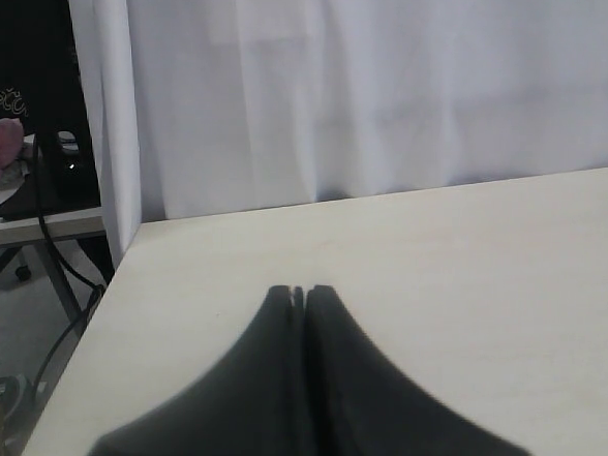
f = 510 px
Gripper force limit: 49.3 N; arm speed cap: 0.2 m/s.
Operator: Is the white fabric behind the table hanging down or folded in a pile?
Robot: It is hanging down behind the table.
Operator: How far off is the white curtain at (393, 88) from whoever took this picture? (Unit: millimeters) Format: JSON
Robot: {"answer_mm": 654}
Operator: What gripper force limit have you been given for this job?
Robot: 49.3 N
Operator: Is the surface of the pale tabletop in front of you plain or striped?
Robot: Plain
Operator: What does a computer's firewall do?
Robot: Filters network traffic to block unwanted connections
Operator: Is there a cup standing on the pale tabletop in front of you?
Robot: No
